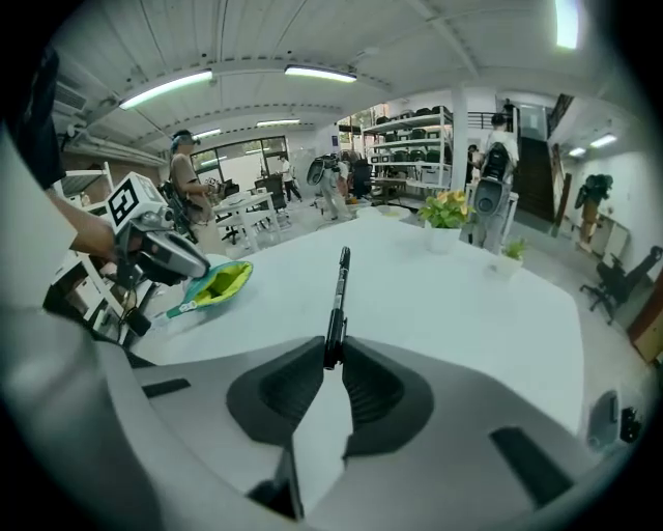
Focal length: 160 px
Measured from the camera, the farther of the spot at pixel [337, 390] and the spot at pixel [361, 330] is the spot at pixel [361, 330].
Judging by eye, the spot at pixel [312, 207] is 4.1 m from the camera.
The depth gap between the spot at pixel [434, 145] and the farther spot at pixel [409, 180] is 0.6 m.
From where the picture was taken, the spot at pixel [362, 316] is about 0.2 m away.
